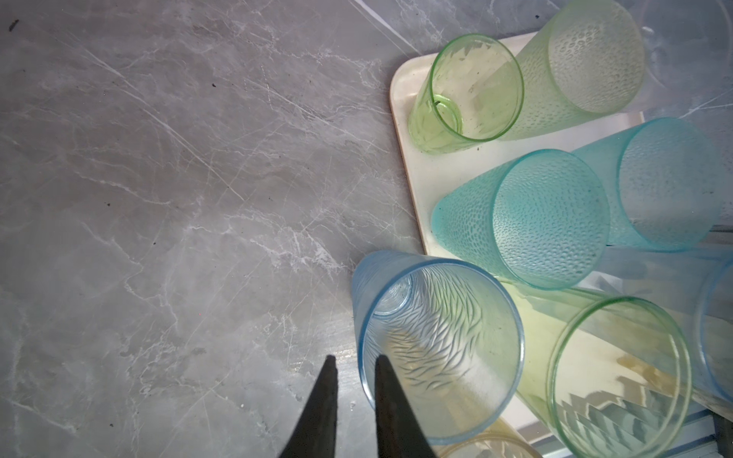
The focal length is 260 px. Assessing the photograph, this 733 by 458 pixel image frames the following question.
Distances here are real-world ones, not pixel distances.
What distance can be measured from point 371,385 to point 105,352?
0.264 metres

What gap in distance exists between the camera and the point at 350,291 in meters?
0.258

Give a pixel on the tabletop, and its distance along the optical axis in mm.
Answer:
[274,345], 250 mm

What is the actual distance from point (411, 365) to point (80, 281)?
0.974 feet

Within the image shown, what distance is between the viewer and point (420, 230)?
0.262 meters

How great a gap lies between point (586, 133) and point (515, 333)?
0.912 ft

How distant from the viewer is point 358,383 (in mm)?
258

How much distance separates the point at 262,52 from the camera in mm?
251

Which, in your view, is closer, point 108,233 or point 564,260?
point 564,260

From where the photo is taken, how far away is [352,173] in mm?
259

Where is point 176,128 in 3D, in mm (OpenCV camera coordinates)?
(-170, -84, 242)

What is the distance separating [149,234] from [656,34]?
0.586 meters

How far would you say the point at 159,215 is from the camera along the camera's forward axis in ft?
0.787

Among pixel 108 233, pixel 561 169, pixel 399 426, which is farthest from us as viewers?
pixel 108 233

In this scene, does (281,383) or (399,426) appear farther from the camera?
(281,383)

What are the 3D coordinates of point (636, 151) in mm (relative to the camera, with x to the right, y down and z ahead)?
(174, -42, 160)

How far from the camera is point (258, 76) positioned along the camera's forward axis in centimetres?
25.0

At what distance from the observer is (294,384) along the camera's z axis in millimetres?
252
